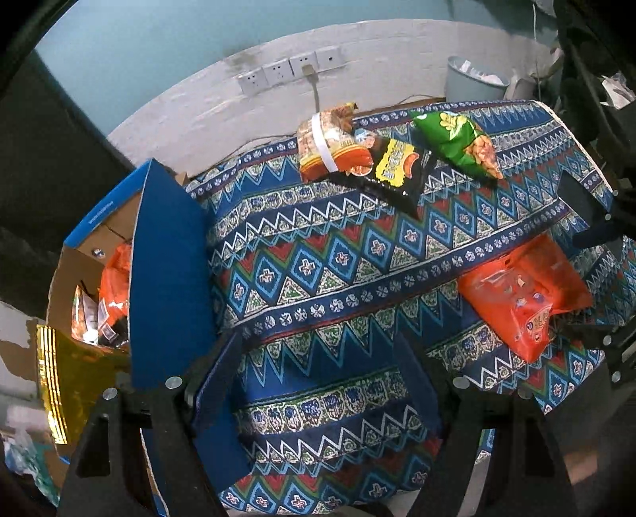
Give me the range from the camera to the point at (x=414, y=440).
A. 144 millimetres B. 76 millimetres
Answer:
A.
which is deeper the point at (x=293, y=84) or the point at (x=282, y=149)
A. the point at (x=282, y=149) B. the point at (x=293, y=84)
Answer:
B.
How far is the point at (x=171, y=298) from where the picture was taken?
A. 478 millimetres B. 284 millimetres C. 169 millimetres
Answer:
C.
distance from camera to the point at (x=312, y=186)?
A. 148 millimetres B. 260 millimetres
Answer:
B.
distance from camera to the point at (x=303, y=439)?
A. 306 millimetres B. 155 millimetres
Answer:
B.
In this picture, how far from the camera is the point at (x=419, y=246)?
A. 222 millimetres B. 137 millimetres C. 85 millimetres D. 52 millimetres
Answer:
A.
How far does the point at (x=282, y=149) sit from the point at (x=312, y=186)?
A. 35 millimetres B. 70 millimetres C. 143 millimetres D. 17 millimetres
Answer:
B.
